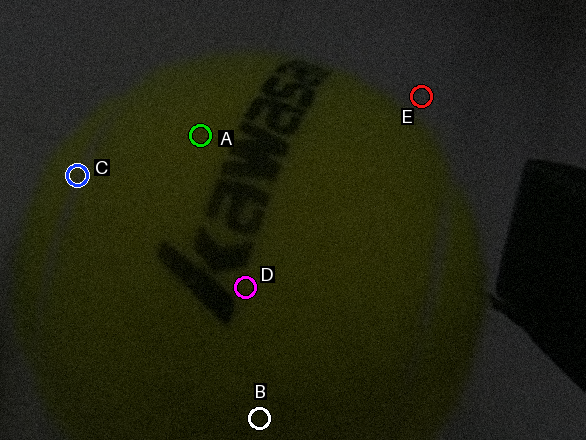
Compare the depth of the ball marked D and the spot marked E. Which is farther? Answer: My answer is the spot marked E.
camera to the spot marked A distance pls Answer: The spot marked A sits about 3 inches away.
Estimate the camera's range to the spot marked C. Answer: Close to 3 inches.
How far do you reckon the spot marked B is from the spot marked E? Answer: Straight line: 5 inches.
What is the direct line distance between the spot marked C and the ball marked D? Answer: I get 1 inch.
